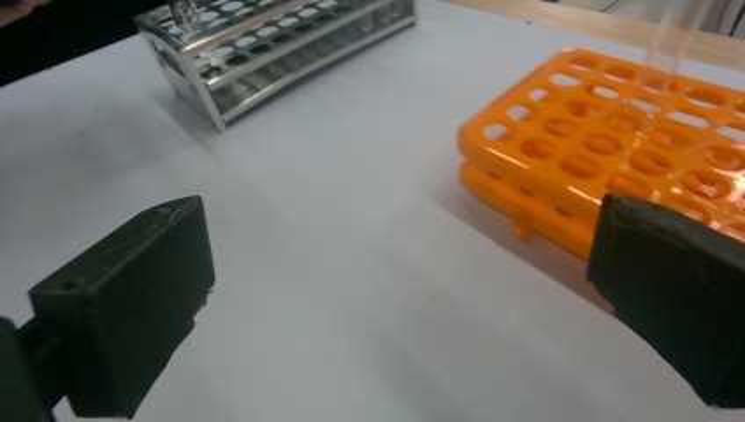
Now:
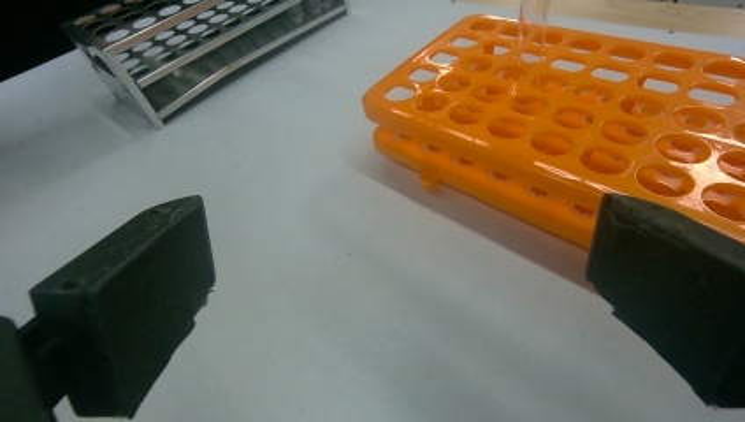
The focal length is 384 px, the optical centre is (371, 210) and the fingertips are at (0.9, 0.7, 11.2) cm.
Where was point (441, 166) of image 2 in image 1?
[537, 214]
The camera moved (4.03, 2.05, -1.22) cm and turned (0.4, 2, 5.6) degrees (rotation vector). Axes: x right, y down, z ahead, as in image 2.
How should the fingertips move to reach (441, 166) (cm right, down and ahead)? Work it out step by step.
Match in image 1: (537, 214)
Lens distortion: small
Without the rotation = (537, 214) rotated by (-0.4, -2, -5.6) degrees = (521, 201)
Parallax in x = 521 - 441 = 80 px
Pixels from centre = 521 - 371 = 150 px
Depth = (focal length * move right - pixels from centre * move ahead) / parallax = (384 * 4.03 - 150 * (-1.22)) / 80 = (1547.52 - (-183)) / 80 = 1730.52 / 80 = 21.6 cm
Right of the camera = (x - centre x) * depth / focal length = (441 - 371) * 21.6 / 384 = 3.9 cm
Down from the camera = (y - centre y) * depth / focal length = (166 - 210) * 21.6 / 384 = -2.5 cm
Offset = (right, down, depth) - fingertips = (3.9, -2.5, 21.6) - (0.9, 0.7, 11.2) = (3.0, -3.2, 10.4) cm
Between the fingers? no
